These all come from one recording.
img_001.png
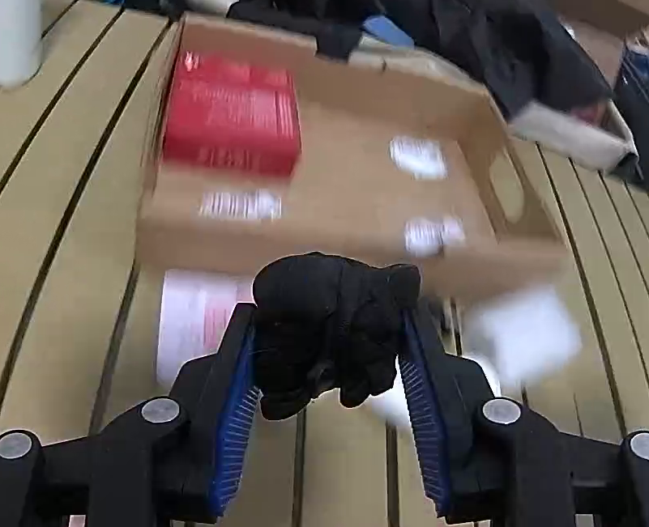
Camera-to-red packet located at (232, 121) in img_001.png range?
Roughly 359 millimeters
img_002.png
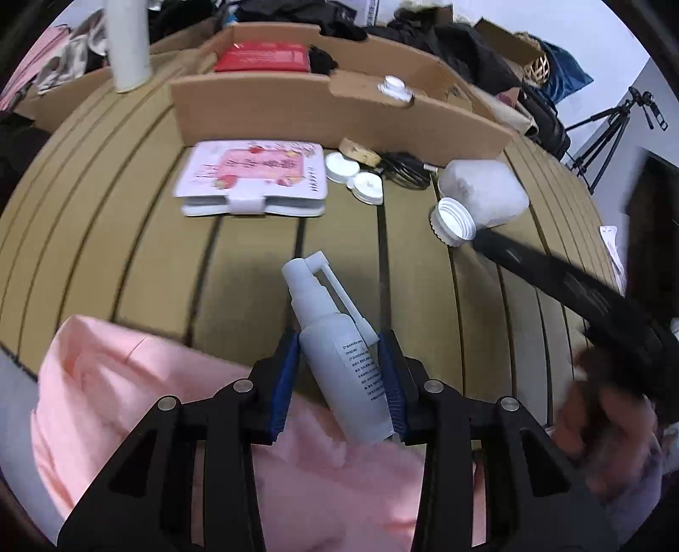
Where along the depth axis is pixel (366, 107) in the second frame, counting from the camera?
Roughly 178 millimeters
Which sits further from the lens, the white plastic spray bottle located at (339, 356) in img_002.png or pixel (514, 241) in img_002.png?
Pixel (514, 241) in img_002.png
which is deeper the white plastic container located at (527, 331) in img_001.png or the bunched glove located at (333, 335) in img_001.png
The white plastic container
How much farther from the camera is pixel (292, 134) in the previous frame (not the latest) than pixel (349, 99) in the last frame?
205 millimeters
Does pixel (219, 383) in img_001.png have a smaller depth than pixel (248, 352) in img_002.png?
Yes
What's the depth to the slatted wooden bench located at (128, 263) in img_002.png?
Roughly 136 millimeters
